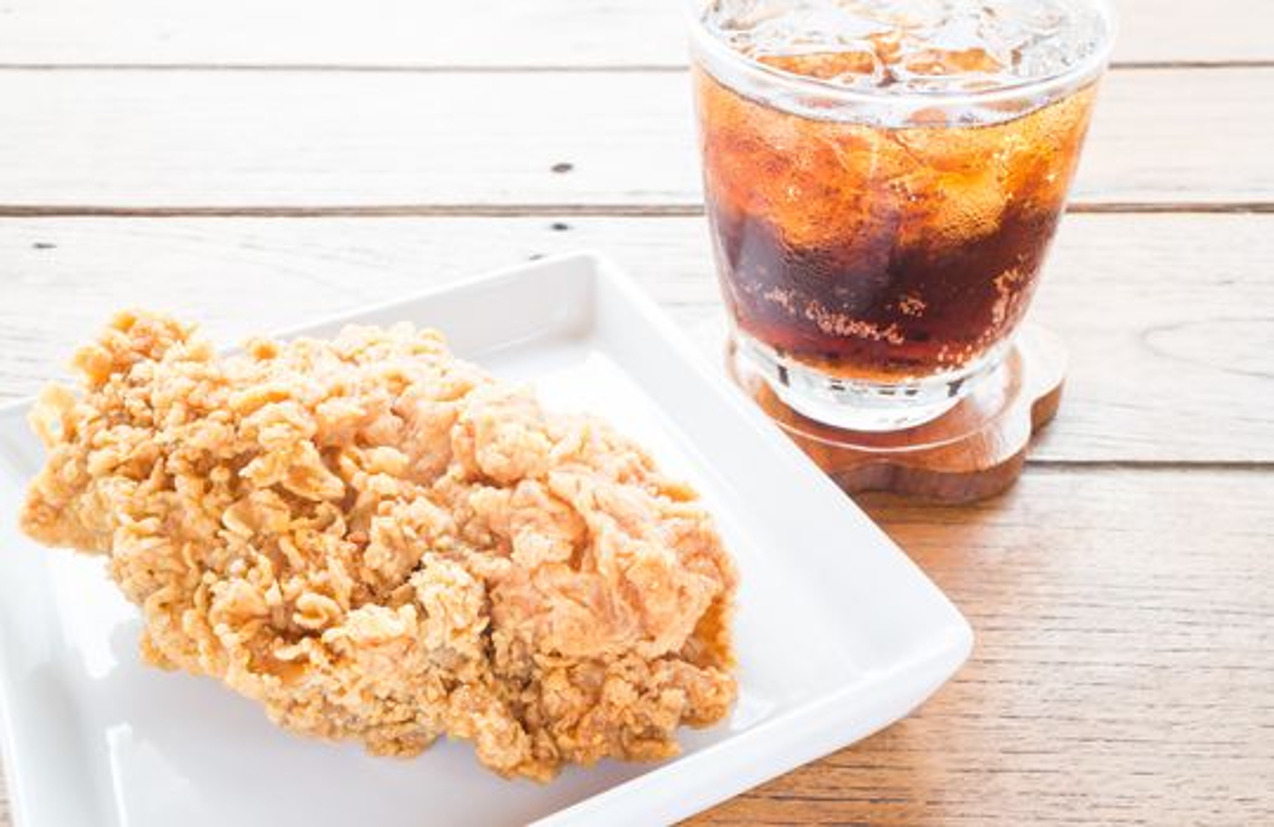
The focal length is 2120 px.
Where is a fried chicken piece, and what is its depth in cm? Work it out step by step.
Location: (391, 542)
Edges: (36, 421), (731, 662)
Span in pixels = √((731 - 36)² + (662 - 421)²) = 736 px
Actual span ≈ 15.2 cm
Depth = focal length × actual span / span in pixels = 2120 × 15.2 / 736 = 43.8 cm
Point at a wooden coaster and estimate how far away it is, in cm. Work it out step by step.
Location: (944, 440)
Edges: (809, 454), (1057, 407)
Span in pixels = √((1057 - 809)² + (454 - 407)²) = 252 px
Actual span ≈ 6.2 cm
Depth = focal length × actual span / span in pixels = 2120 × 6.2 / 252 = 52.2 cm
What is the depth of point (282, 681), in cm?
42.2
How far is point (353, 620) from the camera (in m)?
0.423
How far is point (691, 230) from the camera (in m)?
0.629
